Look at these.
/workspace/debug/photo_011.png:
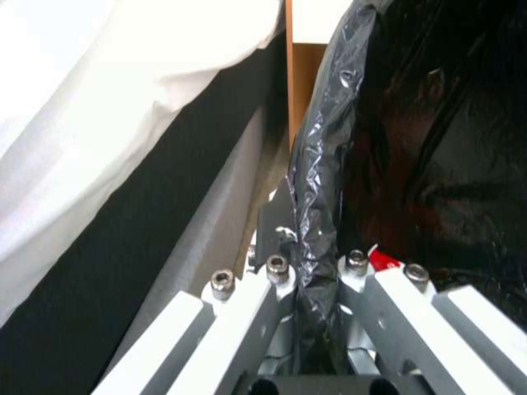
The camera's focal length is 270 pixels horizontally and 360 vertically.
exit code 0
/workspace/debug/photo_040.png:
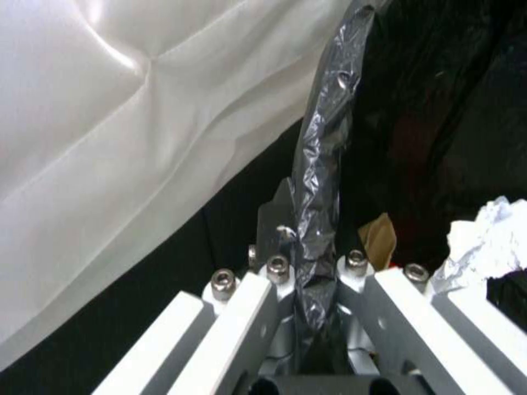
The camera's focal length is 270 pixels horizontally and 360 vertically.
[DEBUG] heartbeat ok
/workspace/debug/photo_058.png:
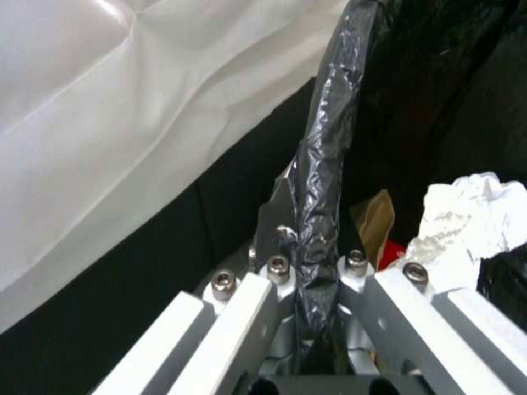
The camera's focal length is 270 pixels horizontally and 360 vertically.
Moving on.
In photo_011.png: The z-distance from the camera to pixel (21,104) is 13.5 cm.
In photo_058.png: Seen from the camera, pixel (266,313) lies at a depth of 8.0 cm.
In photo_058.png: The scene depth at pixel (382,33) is 11.1 cm.
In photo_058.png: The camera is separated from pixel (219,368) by 6.2 cm.
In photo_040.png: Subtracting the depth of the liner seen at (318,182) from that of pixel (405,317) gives -3.0 cm.
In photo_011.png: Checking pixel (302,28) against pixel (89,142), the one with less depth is pixel (89,142).
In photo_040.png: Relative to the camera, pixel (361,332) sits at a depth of 9.5 cm.
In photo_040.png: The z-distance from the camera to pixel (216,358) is 6.4 cm.
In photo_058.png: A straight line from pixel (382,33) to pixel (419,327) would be 9.0 cm long.
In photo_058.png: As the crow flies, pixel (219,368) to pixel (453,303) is 6.5 cm.
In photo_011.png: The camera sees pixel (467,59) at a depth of 16.3 cm.
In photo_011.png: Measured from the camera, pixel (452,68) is 16.5 cm away.
